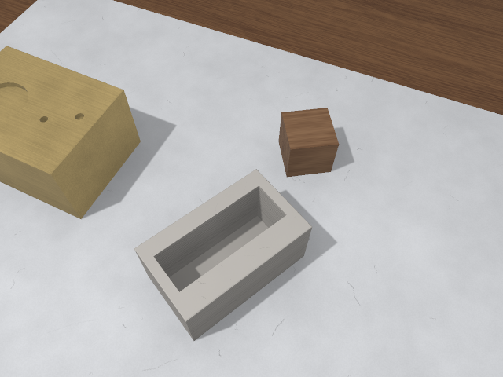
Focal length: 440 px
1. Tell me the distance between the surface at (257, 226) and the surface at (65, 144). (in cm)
14.3
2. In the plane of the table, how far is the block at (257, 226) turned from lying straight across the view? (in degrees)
38
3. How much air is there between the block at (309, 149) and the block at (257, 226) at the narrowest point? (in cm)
3.5
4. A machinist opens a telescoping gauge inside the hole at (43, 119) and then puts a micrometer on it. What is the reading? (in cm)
0.5
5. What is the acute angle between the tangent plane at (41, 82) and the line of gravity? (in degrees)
90
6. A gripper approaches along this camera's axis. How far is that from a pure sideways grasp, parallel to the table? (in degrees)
58
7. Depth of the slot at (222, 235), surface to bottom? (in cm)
4.2
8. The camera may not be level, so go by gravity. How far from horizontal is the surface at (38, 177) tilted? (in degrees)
90
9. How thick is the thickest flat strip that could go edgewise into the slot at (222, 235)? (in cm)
2.8
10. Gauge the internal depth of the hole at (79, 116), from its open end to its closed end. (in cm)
0.3
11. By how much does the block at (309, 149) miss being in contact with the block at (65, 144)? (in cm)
11.6
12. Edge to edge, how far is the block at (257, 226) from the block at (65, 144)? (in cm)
7.1
